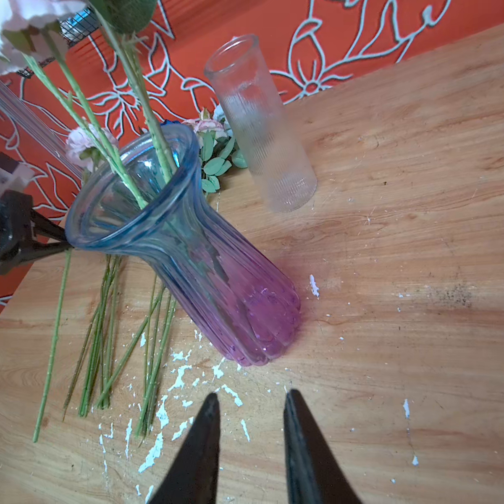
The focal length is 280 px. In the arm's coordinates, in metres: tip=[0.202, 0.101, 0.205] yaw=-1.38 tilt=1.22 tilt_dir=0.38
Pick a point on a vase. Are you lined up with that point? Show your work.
Vase: pixel (208, 270)
Spot straight below the gripper: (359, 458)
Error right in the image: about -0.058 m
Error up in the image: about 0.101 m
Image right, in the arm's axes = (cos(yaw), sin(yaw)) = (cos(-1.38), sin(-1.38)) = (0.190, -0.982)
Image up, in the arm's axes = (-sin(yaw), cos(yaw)) = (0.982, 0.190)
Move = error right * image right + error up * image up = -0.058 * (0.190, -0.982) + 0.101 * (0.982, 0.190) = (0.088, 0.076) m
New position = tip + move = (0.202, 0.101) + (0.088, 0.076) = (0.290, 0.177) m
Length of the move = sqrt(0.088^2 + 0.076^2) = 0.116 m
Lined up (within 0.02 m)? 0.116 >= 0.02, so no
